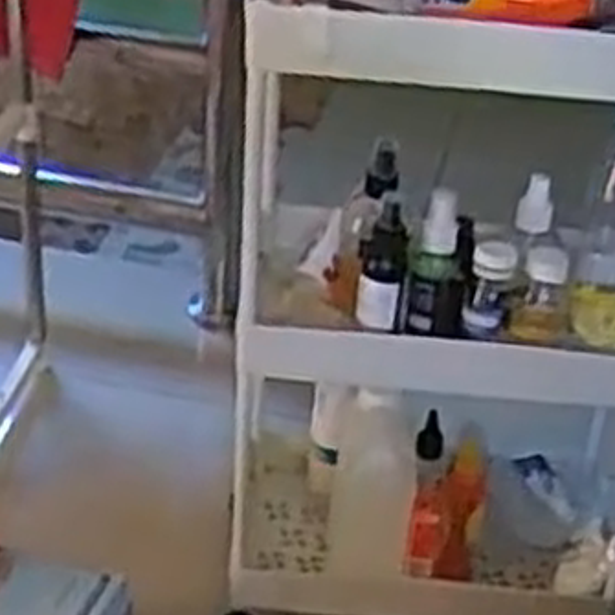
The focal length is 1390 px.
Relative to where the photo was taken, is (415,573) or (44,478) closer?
(415,573)

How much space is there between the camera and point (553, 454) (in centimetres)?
140.6

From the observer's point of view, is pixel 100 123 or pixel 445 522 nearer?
pixel 445 522

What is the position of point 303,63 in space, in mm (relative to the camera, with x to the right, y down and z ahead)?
(-2, -165, 956)

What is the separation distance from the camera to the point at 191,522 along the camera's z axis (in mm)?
1431

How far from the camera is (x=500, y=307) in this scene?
3.601 feet

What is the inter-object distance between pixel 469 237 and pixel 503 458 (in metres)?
0.36

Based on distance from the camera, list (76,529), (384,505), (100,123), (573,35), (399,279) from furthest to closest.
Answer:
(100,123), (76,529), (384,505), (399,279), (573,35)

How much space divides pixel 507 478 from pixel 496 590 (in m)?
0.14

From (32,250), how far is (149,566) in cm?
60.2

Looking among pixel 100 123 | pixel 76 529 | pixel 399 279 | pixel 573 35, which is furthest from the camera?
pixel 100 123

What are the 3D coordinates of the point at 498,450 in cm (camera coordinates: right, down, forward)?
(19.3, 14.5, 139.2)

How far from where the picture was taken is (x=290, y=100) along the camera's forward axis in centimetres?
259.7

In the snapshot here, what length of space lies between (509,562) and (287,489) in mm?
255

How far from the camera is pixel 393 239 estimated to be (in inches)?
43.55

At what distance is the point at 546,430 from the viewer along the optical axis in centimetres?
138.1

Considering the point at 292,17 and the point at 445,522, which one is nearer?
the point at 292,17

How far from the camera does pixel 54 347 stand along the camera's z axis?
67.48 inches

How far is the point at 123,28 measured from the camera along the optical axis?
169.2cm

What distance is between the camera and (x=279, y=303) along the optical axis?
3.955ft

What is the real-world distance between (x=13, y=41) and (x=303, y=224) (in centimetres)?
52.9

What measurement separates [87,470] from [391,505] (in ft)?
1.47

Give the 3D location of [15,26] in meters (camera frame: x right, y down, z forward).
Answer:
(-0.322, -0.309, 1.576)
